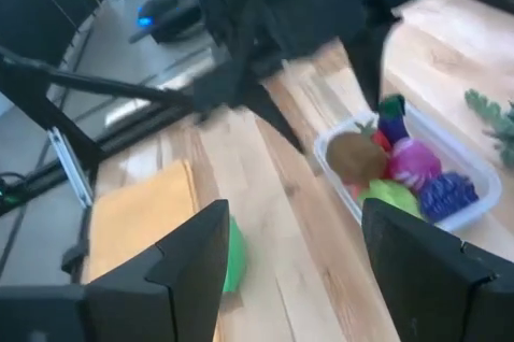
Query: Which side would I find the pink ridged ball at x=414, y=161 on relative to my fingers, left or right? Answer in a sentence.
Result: To reach the pink ridged ball at x=414, y=161, the hand has to go right.
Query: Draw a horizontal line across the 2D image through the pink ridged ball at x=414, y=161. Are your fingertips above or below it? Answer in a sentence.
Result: In the 2D image, the fingertips are below the pink ridged ball at x=414, y=161.
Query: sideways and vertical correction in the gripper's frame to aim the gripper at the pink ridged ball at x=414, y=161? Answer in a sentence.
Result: To center the pink ridged ball at x=414, y=161 on the tool axis, the gripper moves 0.138 meters to the right and 0.075 meters down.
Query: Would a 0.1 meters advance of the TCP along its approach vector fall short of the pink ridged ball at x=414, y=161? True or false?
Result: True
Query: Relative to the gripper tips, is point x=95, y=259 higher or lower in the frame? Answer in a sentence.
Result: Point x=95, y=259 is lower in the frame.
